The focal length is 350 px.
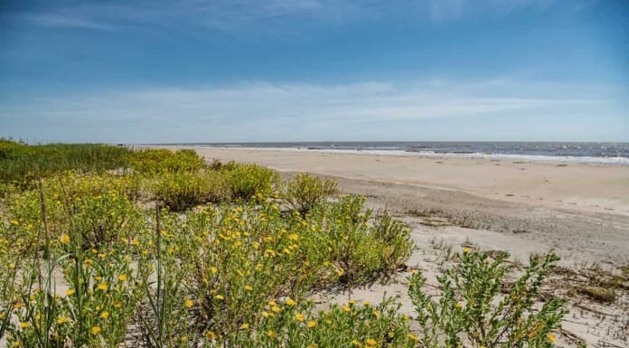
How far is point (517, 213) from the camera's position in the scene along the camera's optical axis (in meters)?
8.98

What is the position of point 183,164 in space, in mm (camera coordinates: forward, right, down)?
(12758, -4793, -362)

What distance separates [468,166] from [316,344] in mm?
22908

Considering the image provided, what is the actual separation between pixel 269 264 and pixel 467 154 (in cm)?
4060

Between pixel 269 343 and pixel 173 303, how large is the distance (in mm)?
806

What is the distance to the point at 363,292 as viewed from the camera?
13.3ft

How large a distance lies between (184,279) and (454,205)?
8.21 meters

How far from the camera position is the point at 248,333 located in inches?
95.3

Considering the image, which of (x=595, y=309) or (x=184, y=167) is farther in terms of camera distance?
(x=184, y=167)

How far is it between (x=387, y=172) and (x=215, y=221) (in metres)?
16.6

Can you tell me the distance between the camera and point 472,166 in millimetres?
22922

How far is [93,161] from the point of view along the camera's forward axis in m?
15.1

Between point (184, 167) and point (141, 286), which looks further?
point (184, 167)

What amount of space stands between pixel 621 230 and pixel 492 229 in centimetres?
286

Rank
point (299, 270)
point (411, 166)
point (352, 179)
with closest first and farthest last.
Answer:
point (299, 270) < point (352, 179) < point (411, 166)

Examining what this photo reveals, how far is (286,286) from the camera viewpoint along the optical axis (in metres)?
3.63

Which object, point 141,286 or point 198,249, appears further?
point 198,249

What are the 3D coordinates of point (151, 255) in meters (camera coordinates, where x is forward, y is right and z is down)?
(3.80, -1.77, 0.88)

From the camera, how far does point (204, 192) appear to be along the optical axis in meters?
8.21

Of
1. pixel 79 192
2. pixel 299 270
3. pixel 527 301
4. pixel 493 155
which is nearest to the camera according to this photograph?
pixel 527 301

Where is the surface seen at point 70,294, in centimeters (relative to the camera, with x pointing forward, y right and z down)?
(240, -168, 82)

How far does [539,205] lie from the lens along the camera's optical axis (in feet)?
33.6

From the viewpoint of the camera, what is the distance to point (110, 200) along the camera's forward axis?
505 cm
